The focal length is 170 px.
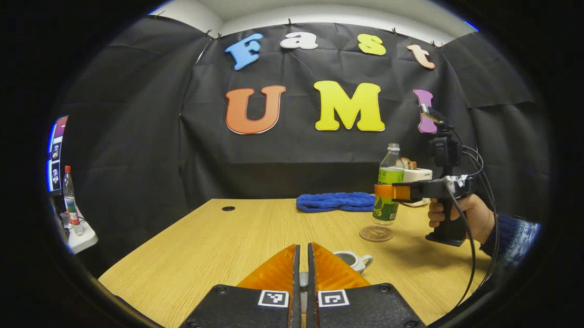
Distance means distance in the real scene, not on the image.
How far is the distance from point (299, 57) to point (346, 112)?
454 mm

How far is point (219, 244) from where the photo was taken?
321 millimetres

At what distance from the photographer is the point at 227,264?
24.5cm

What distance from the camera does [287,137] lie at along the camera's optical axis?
2.426ft

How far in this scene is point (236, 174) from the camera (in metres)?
0.747

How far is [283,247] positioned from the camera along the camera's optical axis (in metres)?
0.328

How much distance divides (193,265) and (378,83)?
1.061 m

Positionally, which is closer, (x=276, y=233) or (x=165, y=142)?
(x=276, y=233)

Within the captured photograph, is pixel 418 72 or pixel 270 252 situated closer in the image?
pixel 270 252

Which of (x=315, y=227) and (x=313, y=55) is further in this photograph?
(x=313, y=55)

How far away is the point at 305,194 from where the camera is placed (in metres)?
0.668

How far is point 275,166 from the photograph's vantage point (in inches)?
28.85

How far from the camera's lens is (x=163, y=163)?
2.061 ft

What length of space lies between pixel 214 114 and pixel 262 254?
2.473 ft

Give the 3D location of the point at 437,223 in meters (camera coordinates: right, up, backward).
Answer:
(0.251, -0.111, -0.192)

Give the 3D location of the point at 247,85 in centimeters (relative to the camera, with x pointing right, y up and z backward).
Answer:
(-23.3, 46.6, -77.3)

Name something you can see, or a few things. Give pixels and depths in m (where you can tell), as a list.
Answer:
- coaster (376, 233): 0.350 m
- lit screen (55, 152)
- light wood-grain counter (218, 247): 0.305 m
- small white shelf (82, 240)
- pale ceiling (308, 7)
